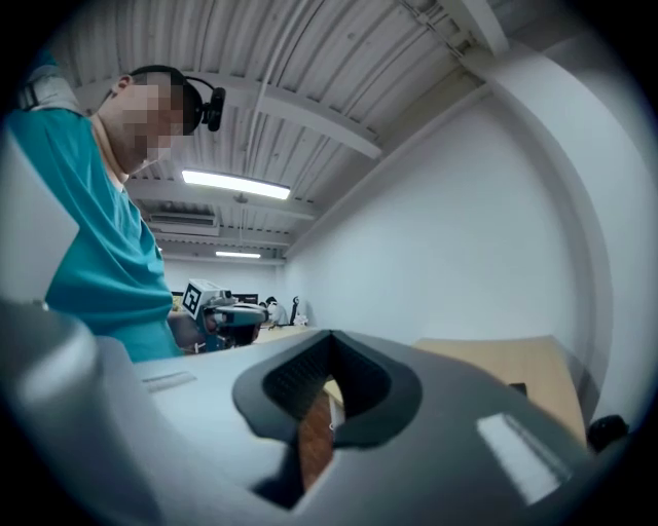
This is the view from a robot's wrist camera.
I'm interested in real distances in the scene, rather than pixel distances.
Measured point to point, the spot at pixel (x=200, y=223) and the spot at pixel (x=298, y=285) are 2.5 m apart.
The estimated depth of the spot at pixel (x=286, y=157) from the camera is 1.7 m.
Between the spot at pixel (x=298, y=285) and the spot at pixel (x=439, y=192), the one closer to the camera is the spot at pixel (x=439, y=192).
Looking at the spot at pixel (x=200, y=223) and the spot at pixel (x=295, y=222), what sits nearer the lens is the spot at pixel (x=200, y=223).
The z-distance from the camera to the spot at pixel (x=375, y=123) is 1.3 m.
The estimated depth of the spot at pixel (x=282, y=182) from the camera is 2.2 m.
